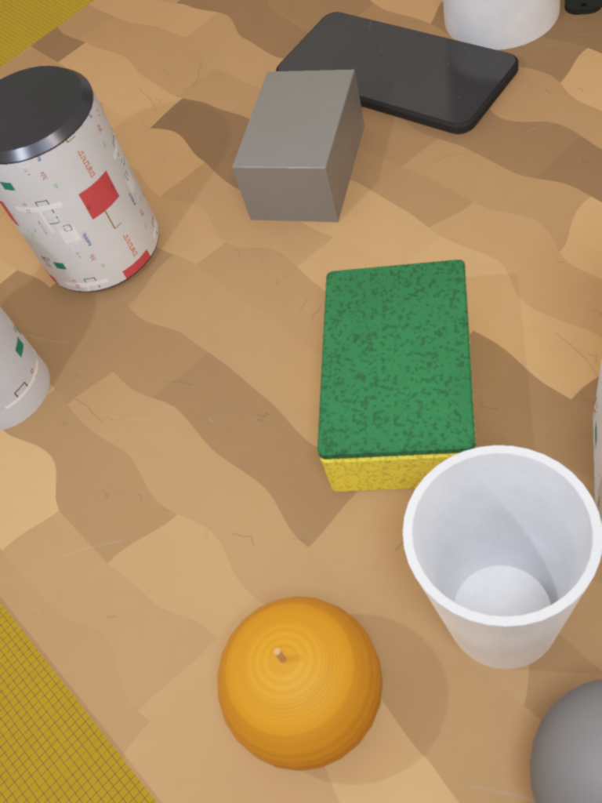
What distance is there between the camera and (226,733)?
0.364 m

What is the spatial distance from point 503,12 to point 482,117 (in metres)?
0.071

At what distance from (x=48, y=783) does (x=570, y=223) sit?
861mm

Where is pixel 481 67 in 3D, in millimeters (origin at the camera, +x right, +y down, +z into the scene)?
(114, -211, 544)

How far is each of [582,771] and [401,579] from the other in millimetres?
125

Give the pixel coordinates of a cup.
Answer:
(502, 550)

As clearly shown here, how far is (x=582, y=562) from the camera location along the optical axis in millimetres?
301

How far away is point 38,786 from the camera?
3.237 ft

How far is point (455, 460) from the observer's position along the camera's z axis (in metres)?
0.312

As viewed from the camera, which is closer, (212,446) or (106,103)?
(212,446)

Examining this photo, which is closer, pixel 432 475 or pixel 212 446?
pixel 432 475

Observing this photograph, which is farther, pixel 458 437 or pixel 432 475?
pixel 458 437

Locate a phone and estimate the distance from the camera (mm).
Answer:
(407, 70), 558 mm

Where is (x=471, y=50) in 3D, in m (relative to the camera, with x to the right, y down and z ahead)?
(0.110, -0.227, 0.555)

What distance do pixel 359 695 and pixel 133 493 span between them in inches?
6.80

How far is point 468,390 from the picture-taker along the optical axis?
1.259 ft

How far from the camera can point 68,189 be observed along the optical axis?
451 mm

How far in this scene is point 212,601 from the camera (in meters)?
0.397

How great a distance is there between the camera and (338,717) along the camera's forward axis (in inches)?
12.23
